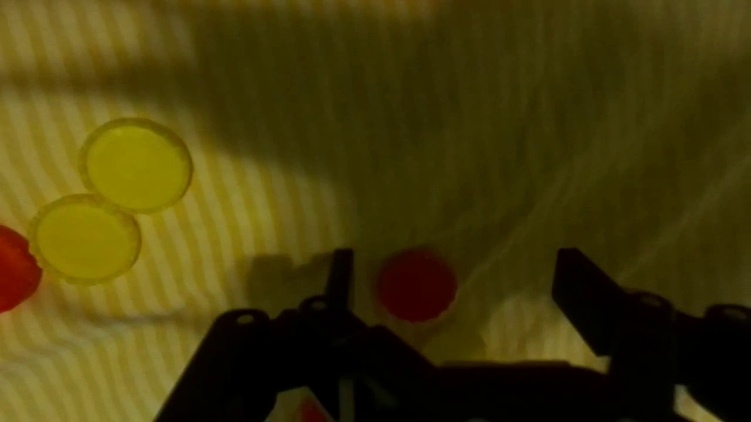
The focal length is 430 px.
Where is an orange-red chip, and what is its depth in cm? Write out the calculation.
Location: (416, 285)
Opposite edges: (381, 265), (450, 306)
Size in the image = sqrt((450 - 381)^2 + (306 - 265)^2) = 80 px
Actual size ≈ 3.4 cm
Distance from the camera = focal length * actual size / size in the image = 430 * 3.4 / 80 = 18.3 cm
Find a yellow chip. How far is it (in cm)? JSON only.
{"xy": [85, 240], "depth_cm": 14.5}
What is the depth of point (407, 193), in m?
0.162
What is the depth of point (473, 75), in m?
0.154
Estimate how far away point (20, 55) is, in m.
0.131
